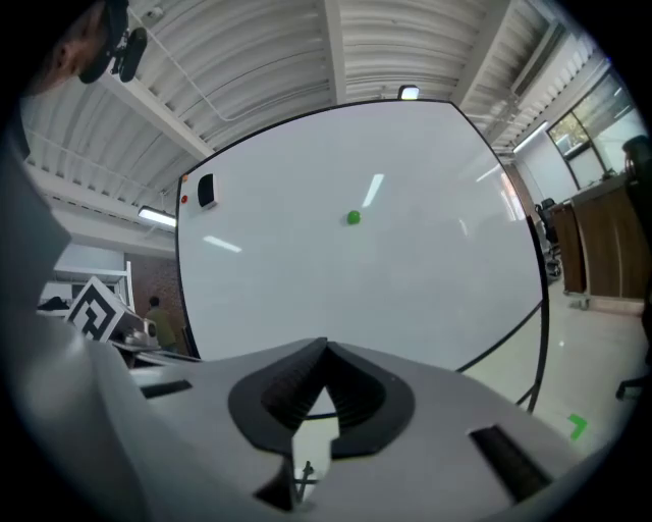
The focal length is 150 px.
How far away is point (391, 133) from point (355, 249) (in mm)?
415

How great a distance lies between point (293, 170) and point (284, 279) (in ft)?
1.028

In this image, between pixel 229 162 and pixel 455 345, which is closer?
pixel 455 345

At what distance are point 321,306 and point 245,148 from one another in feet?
1.942

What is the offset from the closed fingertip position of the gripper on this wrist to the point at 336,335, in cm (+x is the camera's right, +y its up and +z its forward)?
(3.6, -13.0, 24.5)

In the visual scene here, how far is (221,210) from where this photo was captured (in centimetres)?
42.4

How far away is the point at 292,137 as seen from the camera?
429 mm

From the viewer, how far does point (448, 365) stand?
306 millimetres

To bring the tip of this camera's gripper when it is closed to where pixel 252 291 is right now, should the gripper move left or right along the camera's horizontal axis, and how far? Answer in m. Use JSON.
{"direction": "left", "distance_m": 0.186}

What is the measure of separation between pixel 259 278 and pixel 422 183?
0.520 m

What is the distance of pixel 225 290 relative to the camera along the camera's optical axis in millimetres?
393

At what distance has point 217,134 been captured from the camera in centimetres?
121.0

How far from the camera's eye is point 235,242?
405 mm

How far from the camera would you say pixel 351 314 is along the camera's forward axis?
353 millimetres

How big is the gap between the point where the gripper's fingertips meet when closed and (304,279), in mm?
270

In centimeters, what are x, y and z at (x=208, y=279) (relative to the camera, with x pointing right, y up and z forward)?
(-35.5, -5.9, 40.4)

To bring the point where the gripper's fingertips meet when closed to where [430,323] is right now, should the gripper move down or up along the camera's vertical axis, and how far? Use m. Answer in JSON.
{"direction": "down", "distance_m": 0.106}

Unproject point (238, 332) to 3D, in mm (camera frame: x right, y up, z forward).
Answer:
(-240, -202, 377)

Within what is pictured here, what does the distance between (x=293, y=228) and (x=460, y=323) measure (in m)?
0.516

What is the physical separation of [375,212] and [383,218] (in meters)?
0.026

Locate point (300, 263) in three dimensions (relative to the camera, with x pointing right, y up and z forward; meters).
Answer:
(-0.062, -0.007, 0.378)

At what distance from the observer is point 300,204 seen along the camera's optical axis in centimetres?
39.5

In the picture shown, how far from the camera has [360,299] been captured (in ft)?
1.163
